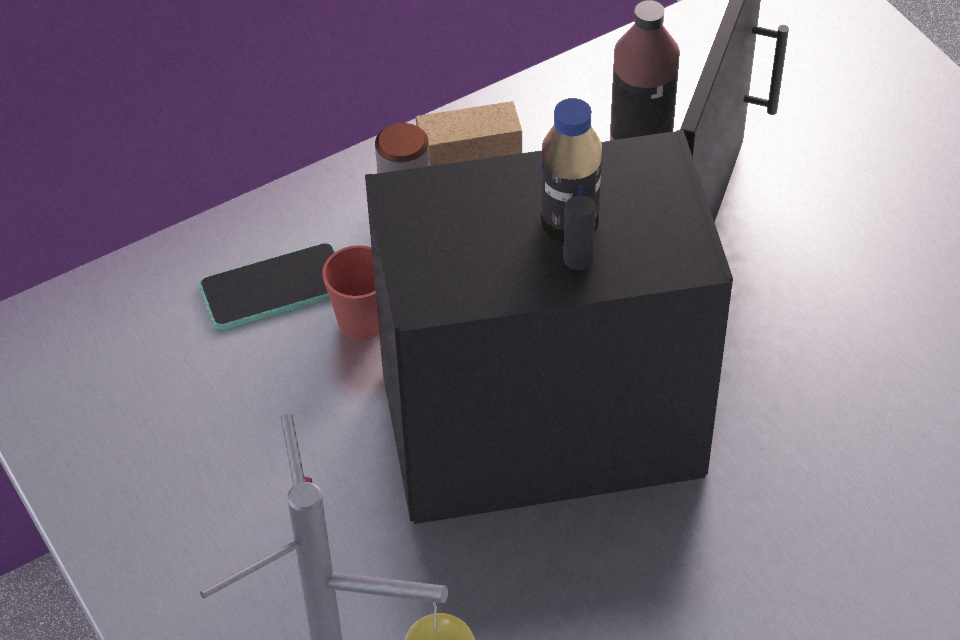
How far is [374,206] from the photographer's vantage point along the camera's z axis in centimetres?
169.6

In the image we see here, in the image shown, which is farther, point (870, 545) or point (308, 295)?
point (308, 295)

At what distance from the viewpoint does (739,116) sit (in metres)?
2.036

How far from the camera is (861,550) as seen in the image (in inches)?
71.20

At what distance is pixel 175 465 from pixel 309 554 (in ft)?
1.494

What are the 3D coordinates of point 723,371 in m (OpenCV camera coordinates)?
(0.237, 0.050, 1.938)

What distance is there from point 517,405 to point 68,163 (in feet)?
2.734

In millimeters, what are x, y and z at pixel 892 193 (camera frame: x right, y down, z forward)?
(431, -132, 2080)

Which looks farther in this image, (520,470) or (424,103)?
(424,103)

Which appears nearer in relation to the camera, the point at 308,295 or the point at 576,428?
the point at 576,428

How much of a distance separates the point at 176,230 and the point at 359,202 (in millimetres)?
192

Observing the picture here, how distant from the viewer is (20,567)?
9.222ft

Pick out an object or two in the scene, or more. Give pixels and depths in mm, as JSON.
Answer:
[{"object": "cup", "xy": [353, 291], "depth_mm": 1981}, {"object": "phone", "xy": [266, 287], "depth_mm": 2004}]

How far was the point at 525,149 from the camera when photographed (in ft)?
6.982

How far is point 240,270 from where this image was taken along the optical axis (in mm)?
2018

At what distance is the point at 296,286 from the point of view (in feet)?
6.574

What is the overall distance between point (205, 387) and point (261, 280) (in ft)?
0.448

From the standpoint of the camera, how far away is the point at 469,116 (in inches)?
80.62
